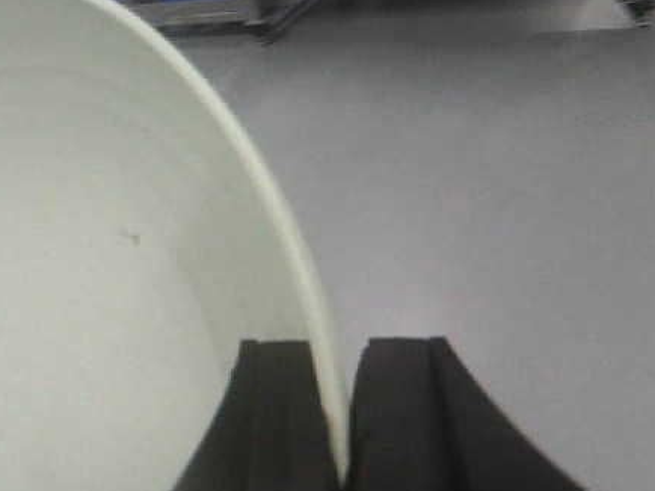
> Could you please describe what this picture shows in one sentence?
A large, pale, round plate-like object with a small brownish mark fills the left side of the view, with a dark gripper at the bottom and a plain grey surface behind it.
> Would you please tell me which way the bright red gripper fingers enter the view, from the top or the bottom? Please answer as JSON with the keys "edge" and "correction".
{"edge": "bottom", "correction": "The gripper fingers are dark, almost black, rather than bright red."}
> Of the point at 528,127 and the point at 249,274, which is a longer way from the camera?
the point at 528,127
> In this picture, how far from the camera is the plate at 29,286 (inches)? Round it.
6 in
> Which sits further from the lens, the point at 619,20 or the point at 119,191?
the point at 619,20
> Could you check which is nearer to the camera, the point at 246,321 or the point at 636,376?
the point at 246,321
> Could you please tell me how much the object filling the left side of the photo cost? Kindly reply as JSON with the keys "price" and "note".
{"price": null, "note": "I'm sorry, but the price can't be determined from the photo."}
